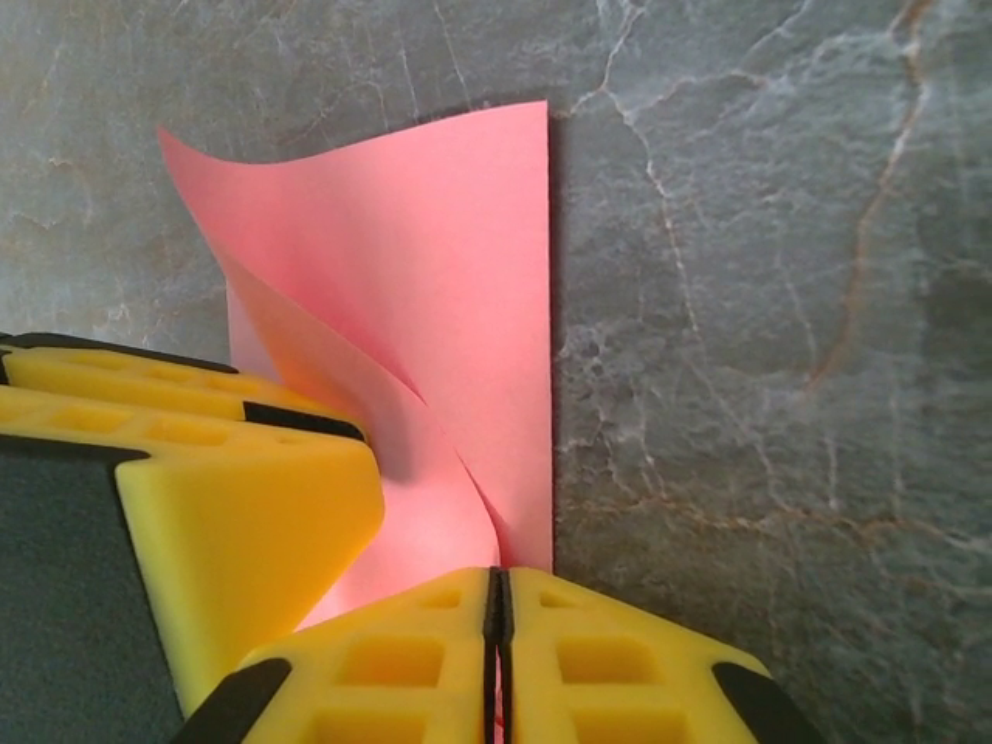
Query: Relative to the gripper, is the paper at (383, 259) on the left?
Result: yes
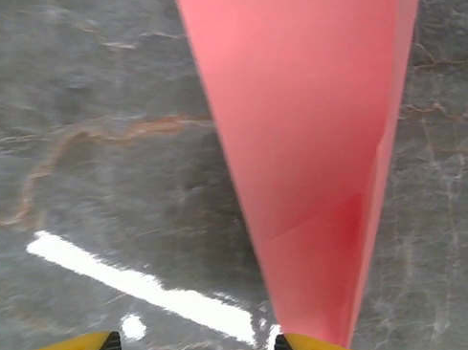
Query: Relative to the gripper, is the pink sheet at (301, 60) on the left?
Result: no
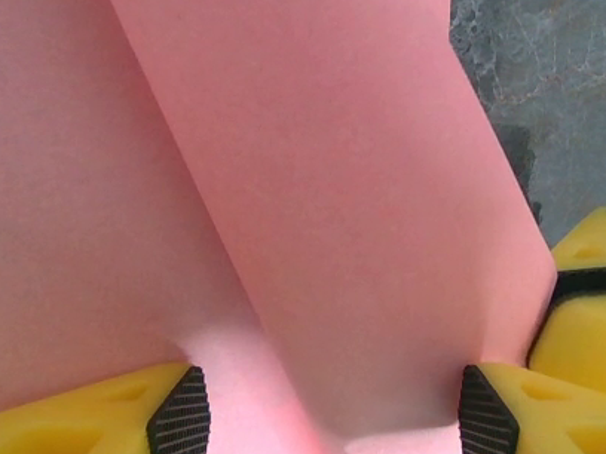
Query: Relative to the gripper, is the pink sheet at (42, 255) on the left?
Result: yes
